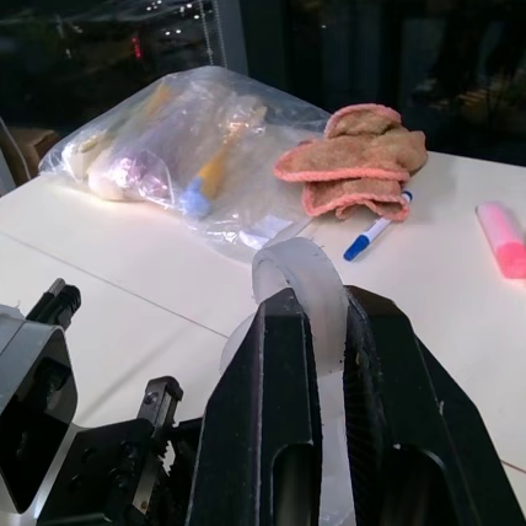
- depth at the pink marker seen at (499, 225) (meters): 0.464
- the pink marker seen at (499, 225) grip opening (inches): 1.1
